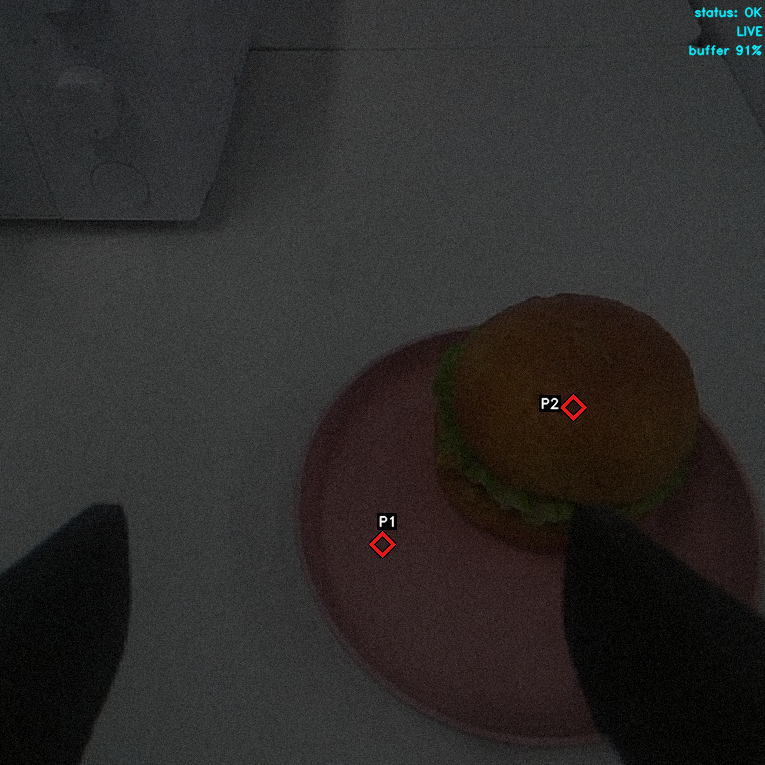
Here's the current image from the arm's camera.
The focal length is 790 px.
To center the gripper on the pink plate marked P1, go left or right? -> right
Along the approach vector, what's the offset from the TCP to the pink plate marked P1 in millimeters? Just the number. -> 221
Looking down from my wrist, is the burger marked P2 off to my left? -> No.
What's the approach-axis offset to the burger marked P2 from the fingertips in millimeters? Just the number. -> 174
